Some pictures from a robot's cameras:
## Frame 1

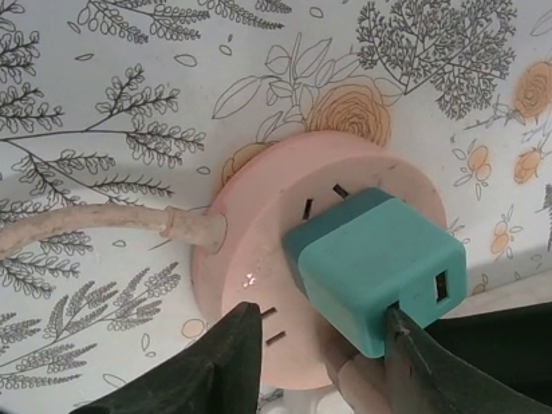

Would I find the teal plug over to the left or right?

right

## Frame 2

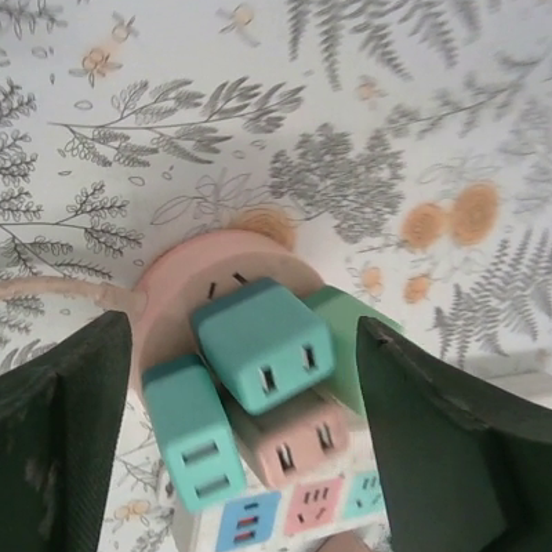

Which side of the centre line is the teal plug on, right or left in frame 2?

left

